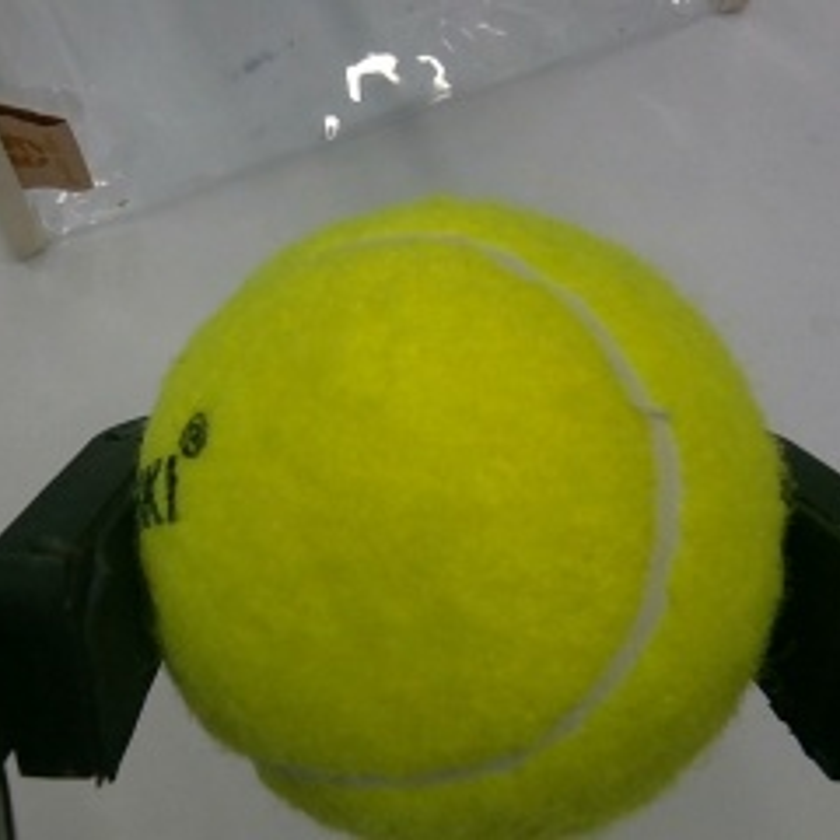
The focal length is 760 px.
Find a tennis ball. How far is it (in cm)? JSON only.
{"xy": [460, 495], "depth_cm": 5.9}
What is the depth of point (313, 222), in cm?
22.8
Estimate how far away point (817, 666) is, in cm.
7.4
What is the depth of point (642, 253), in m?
0.228
